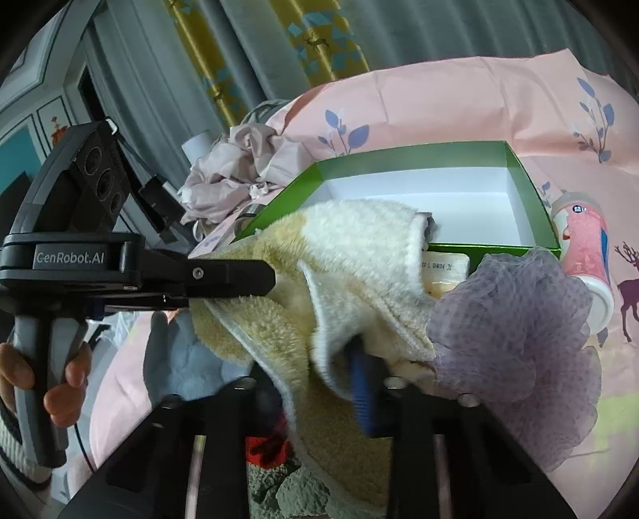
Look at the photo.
For the spot at pixel (290, 290) and the spot at pixel (328, 333), which is farther from the camera? the spot at pixel (290, 290)
what is distance between the spot at pixel (328, 333) and the spot at pixel (425, 349)
Measure in inches. 1.9 inches
What distance separates the spot at pixel (302, 174) from the camera? Measure in inches. 12.5 inches
Which of the two, the spot at pixel (149, 362) or the spot at pixel (484, 347), is further from the camera? the spot at pixel (149, 362)
Checking: how far is the spot at pixel (290, 290) from the spot at pixel (149, 362)? Measure in inches. 4.9 inches
Depth of the spot at pixel (425, 349) from the viewer? Measure in inches. 4.1 inches
What's the z-distance of the spot at pixel (368, 377) from the camera? Measure in inches. 3.2 inches
Give an estimate of the distance between the spot at pixel (368, 377) and the spot at pixel (484, 347). Measure in inches. 2.0 inches
